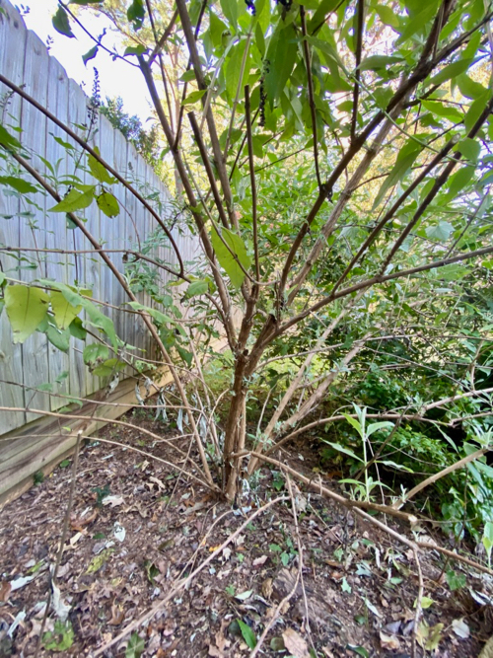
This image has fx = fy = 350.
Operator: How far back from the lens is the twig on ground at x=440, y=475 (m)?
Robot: ~0.957 metres
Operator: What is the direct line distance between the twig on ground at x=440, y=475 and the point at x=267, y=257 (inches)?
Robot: ~46.5 inches
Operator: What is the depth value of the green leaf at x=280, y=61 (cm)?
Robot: ~63.7 centimetres
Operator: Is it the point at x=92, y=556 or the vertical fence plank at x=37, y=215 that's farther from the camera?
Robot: the vertical fence plank at x=37, y=215
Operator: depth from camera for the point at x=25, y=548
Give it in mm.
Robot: ~1352 millimetres
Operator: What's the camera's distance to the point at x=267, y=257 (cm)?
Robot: ~176.9 centimetres
